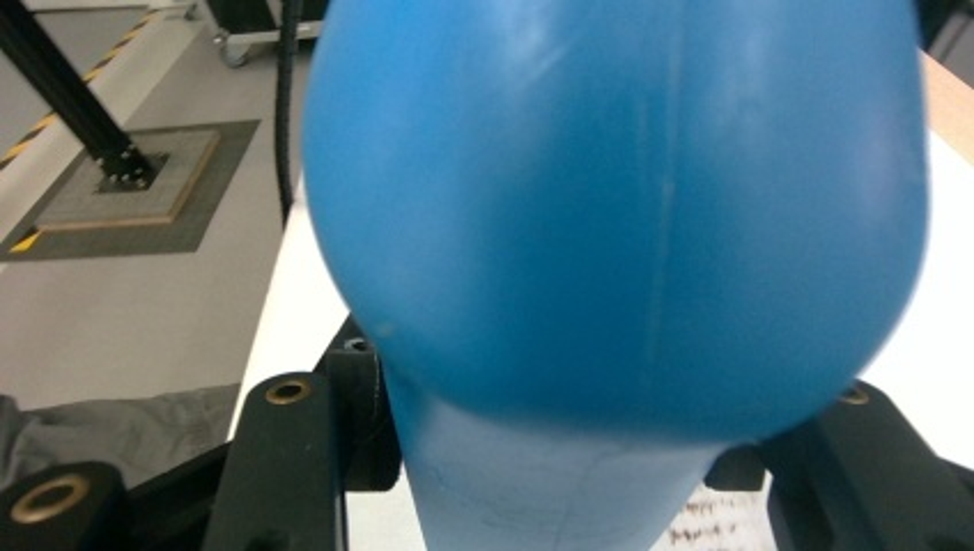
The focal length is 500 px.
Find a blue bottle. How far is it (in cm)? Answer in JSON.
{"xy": [621, 207], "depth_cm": 4.3}
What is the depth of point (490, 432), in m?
0.054
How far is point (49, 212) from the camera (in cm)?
142.8
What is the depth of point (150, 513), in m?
0.064
